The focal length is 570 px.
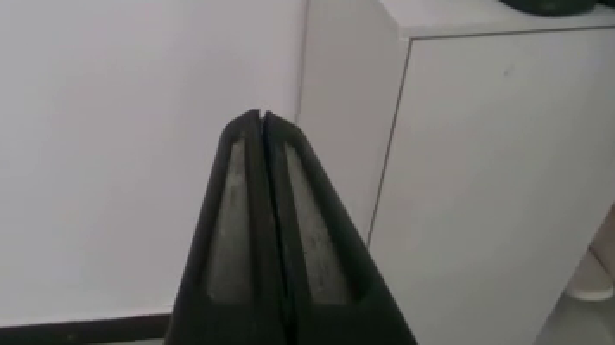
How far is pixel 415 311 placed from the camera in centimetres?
64.0

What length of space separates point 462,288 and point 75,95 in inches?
19.97

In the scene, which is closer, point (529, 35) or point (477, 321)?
point (529, 35)

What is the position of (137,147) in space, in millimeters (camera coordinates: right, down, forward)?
(-234, -35, 748)

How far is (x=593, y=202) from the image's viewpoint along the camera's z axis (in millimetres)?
583

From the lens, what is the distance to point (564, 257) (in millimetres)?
638

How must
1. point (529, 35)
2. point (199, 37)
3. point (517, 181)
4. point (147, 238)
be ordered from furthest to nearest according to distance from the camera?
1. point (147, 238)
2. point (199, 37)
3. point (517, 181)
4. point (529, 35)

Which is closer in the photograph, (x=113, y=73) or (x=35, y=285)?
(x=113, y=73)

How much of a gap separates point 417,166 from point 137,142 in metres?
0.412

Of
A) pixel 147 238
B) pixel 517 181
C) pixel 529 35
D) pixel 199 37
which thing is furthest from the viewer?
pixel 147 238

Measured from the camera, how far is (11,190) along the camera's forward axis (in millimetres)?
744

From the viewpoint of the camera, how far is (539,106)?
1.569 ft

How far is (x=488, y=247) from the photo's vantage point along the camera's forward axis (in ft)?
1.941

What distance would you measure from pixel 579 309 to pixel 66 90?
0.890 m

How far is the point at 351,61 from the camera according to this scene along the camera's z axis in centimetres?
52.4

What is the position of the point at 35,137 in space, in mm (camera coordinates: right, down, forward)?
(-361, -47, 701)

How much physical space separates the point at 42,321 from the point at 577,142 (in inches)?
33.38

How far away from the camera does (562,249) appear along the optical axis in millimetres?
624

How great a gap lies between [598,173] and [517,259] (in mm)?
119

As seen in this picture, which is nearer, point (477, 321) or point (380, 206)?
point (380, 206)

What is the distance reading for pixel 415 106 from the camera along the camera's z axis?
1.456 feet

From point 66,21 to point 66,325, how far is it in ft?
1.846

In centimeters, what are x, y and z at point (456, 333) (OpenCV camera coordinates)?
(16.9, 18.8, 69.9)
